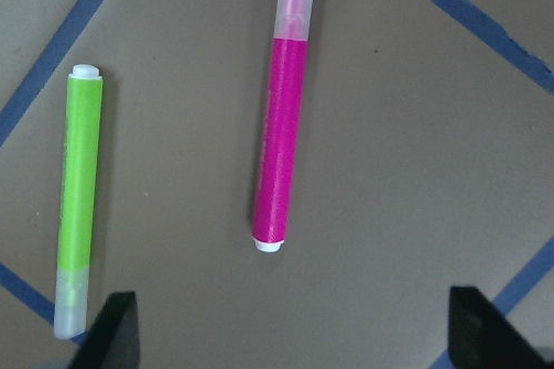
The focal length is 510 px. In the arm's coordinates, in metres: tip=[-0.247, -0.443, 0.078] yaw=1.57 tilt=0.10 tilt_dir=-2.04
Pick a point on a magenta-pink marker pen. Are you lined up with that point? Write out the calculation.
Magenta-pink marker pen: at (282, 132)
Going straight down, the gripper lands at: (293, 226)
Error right in the picture ≈ -0.003 m
Error up in the picture ≈ 0.047 m
Picture right, in the arm's axes = (cos(yaw), sin(yaw)) = (cos(1.57), sin(1.57)) = (0.001, 1.000)
Picture up, in the arm's axes = (-sin(yaw), cos(yaw)) = (-1.000, 0.001)
Move = error right × picture right + error up × picture up = -0.003 × (0.001, 1.000) + 0.047 × (-1.000, 0.001) = (-0.047, -0.003) m
New position = tip + move = (-0.247, -0.443) + (-0.047, -0.003) = (-0.294, -0.446) m
Length of the move = √((-0.047)² + (-0.003)²) = 0.047 m
Lined up (within 0.02 m)? 0.047 ≥ 0.02, so no
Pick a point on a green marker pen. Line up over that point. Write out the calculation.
Green marker pen: at (79, 205)
Going straight down, the gripper lands at: (293, 226)
Error right in the picture ≈ -0.098 m
Error up in the picture ≈ 0.014 m
Picture right, in the arm's axes = (cos(yaw), sin(yaw)) = (cos(1.57), sin(1.57)) = (0.001, 1.000)
Picture up, in the arm's axes = (-sin(yaw), cos(yaw)) = (-1.000, 0.001)
Move = error right × picture right + error up × picture up = -0.098 × (0.001, 1.000) + 0.014 × (-1.000, 0.001) = (-0.014, -0.098) m
New position = tip + move = (-0.247, -0.443) + (-0.014, -0.098) = (-0.261, -0.541) m
Length of the move = √((-0.014)² + (-0.098)²) = 0.099 m
Lined up before the move (within 0.02 m)? 0.099 ≥ 0.02, so no
